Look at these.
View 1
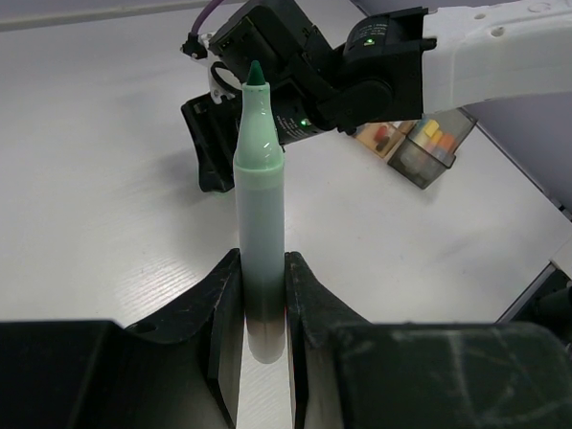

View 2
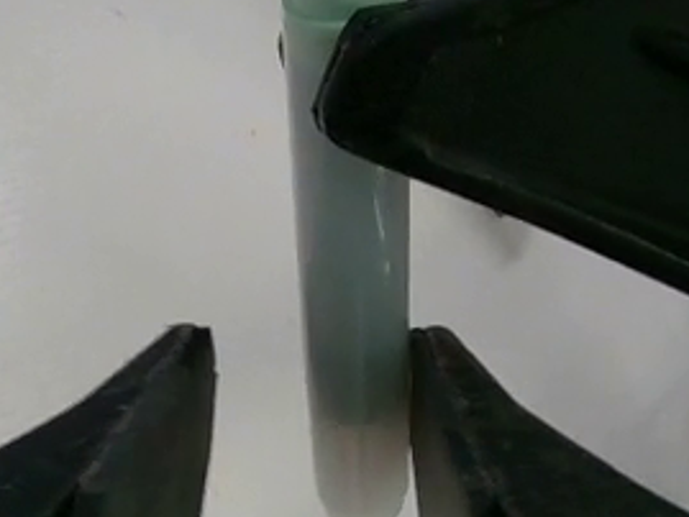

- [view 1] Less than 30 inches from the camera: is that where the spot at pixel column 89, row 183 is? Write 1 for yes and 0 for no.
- 1
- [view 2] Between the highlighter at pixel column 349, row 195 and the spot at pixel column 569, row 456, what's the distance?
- Roughly 1.5 inches
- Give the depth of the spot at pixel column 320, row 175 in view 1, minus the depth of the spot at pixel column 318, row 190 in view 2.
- 16.7 inches
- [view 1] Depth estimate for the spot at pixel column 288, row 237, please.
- Roughly 18.6 inches
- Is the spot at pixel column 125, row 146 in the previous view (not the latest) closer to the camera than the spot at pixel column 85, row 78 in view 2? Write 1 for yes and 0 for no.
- 0
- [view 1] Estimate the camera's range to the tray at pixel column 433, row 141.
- Roughly 23.6 inches
